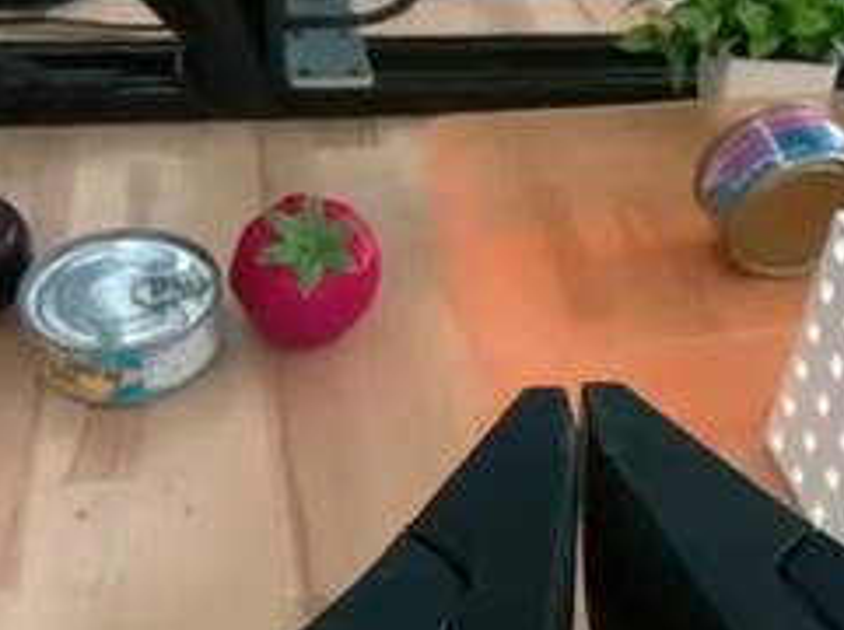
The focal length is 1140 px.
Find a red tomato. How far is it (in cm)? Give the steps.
Location: (302, 260)
Endpoints: (245, 311), (370, 227)
Span in the image = sqrt((370 - 245)^2 + (311 - 227)^2) = 151 px
Physical span ≈ 6.5 cm
Distance from the camera = focal length * physical span / span in the image = 1140 * 6.5 / 151 = 49.1 cm
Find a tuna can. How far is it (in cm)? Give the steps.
Location: (124, 292)
Endpoints: (22, 318), (215, 318)
Span in the image = 215 - 22 = 193 px
Physical span ≈ 7.9 cm
Distance from the camera = focal length * physical span / span in the image = 1140 * 7.9 / 193 = 46.7 cm
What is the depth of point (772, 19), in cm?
61.8
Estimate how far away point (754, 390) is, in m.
0.524
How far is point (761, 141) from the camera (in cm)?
57.1
